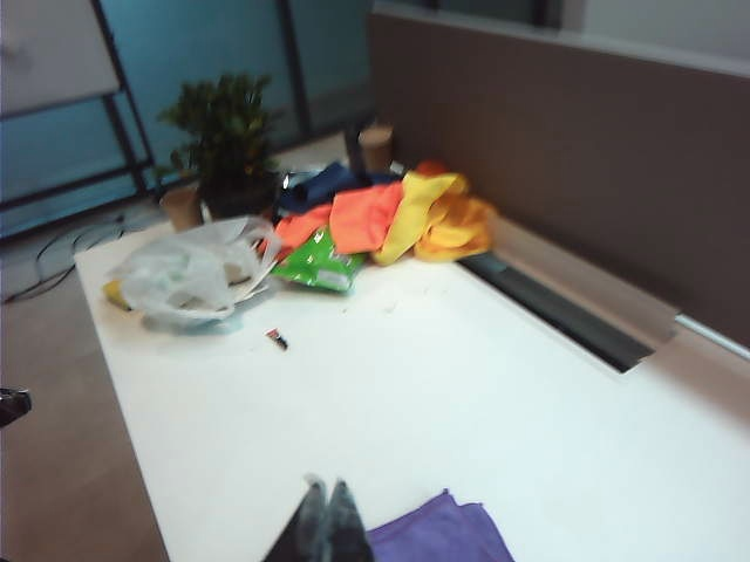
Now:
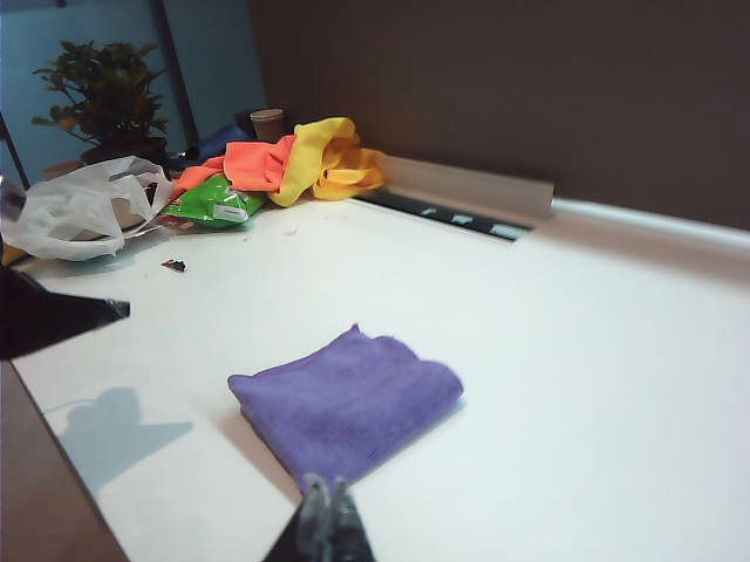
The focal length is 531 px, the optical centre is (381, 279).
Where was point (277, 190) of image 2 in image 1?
[379, 249]
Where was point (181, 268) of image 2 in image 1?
[283, 346]
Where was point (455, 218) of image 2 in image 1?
[562, 317]
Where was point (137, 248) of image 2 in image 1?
[245, 306]
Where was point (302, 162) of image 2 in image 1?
[407, 223]
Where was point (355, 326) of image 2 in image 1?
[446, 491]
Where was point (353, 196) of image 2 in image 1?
[456, 259]
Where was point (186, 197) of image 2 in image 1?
[292, 258]
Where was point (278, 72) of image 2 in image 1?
[391, 100]
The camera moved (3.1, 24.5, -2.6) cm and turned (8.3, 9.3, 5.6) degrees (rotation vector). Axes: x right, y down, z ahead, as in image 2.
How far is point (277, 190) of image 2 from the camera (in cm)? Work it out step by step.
Same point in image 1: (379, 249)
Lens distortion: small
Corrected for the turn = (379, 249) rotated by (-8.3, -9.3, -5.6) degrees = (293, 331)
Shift in y = 331 − 190 = 141 px
Pixels from centre = 331 − 279 = 52 px
Depth = (focal length × move down − pixels from centre × move ahead) ÷ shift = (531 × 24.5 − 52 × (-2.6)) ÷ 141 = (13009.5 − (-135.2)) ÷ 141 = 13144.7 ÷ 141 = 93.2 cm
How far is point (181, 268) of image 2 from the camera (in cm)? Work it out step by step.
Same point in image 1: (283, 346)
Lens distortion: small
Corrected for the turn = (283, 346) rotated by (-8.3, -9.3, -5.6) degrees = (197, 446)
Shift in y = 446 − 268 = 178 px
Pixels from centre = 446 − 279 = 167 px
Depth = (focal length × move down − pixels from centre × move ahead) ÷ shift = (531 × 24.5 − 167 × (-2.6)) ÷ 178 = (13009.5 − (-434.2)) ÷ 178 = 13443.7 ÷ 178 = 75.5 cm
